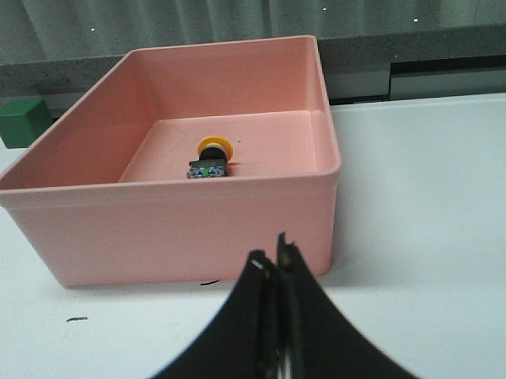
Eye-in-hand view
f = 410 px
Can you see the button? Answer yes or no. -> Yes
Give a pixel on the pink bin, and its distance along the optical axis in inches. -> (169, 219), 11.2 inches
